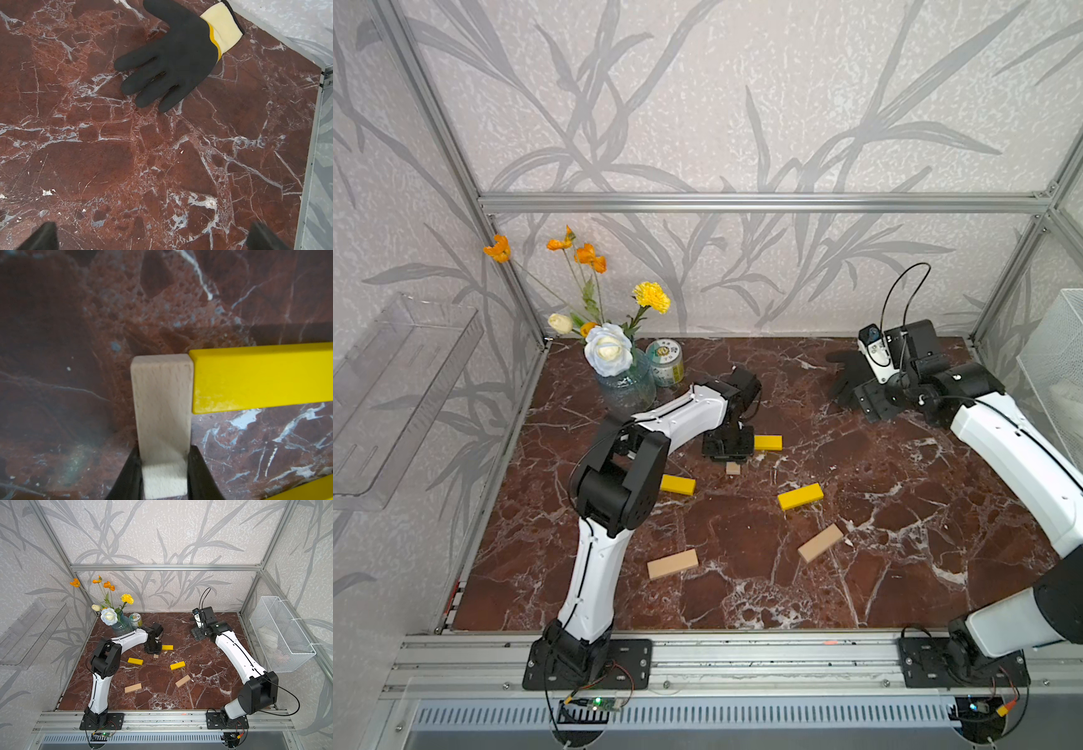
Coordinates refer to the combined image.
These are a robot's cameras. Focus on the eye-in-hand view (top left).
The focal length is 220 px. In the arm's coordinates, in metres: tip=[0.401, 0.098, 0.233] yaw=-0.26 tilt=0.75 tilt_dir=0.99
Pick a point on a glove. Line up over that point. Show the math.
Glove: pixel (181, 57)
Where the gripper would land: (106, 183)
Gap right in the picture ≈ 0.104 m
Gap up in the picture ≈ 0.177 m
Picture right, in the arm's axes = (cos(yaw), sin(yaw)) = (cos(-0.26), sin(-0.26)) = (0.966, -0.257)
Picture up, in the arm's axes = (-sin(yaw), cos(yaw)) = (0.257, 0.966)
Move = gap right × picture right + gap up × picture up = 0.104 × (0.966, -0.257) + 0.177 × (0.257, 0.966) = (0.146, 0.144) m
Goal = tip + move = (0.401, 0.098) + (0.146, 0.144) = (0.547, 0.242) m
Distance to move = √(0.146² + 0.144²) = 0.205 m
Lined up to begin with (within 0.02 m)? 0.205 ≥ 0.02, so no
